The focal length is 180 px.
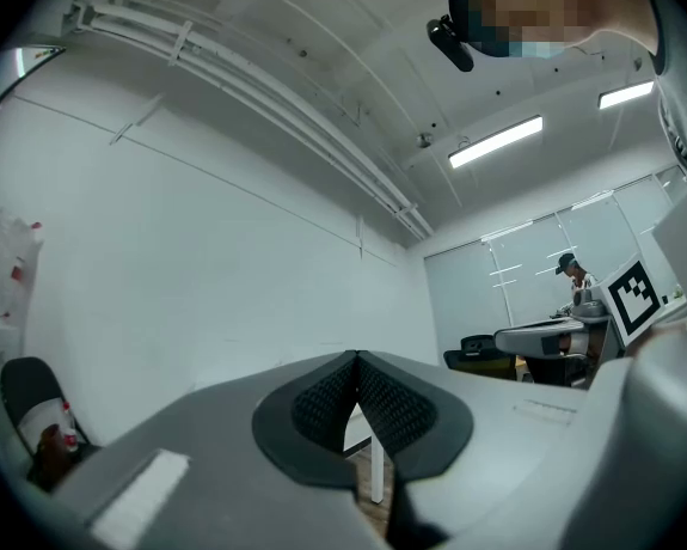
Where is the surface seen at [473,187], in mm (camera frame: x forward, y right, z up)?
(2368, 2135, 1443)

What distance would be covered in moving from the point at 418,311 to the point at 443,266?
79.9 cm

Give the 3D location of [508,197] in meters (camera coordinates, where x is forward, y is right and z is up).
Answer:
(1.959, 2.452, 1.141)

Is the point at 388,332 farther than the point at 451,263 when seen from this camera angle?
No

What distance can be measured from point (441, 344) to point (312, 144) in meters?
2.873

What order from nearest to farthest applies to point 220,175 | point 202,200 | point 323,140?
point 202,200 → point 220,175 → point 323,140

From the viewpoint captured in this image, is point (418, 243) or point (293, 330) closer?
point (293, 330)

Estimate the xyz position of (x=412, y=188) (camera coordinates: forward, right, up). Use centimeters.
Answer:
(241.2, 102.8, 129.5)

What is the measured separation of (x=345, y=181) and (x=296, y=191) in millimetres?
931

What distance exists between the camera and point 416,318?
8.460 feet

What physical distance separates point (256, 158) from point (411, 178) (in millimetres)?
2415

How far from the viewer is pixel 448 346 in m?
2.206

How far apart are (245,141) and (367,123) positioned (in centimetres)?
158.4

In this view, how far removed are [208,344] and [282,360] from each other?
482mm

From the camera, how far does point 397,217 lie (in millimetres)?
2313

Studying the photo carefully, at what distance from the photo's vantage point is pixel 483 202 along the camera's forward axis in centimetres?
222.9

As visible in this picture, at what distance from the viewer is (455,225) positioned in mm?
2495

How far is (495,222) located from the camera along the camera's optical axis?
2064mm

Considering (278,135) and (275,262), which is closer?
(275,262)

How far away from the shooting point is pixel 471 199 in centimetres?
237.1

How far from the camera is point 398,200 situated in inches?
80.85

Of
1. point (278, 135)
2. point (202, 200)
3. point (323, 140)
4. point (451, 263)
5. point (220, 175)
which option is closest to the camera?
point (202, 200)

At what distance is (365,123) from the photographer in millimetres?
1929
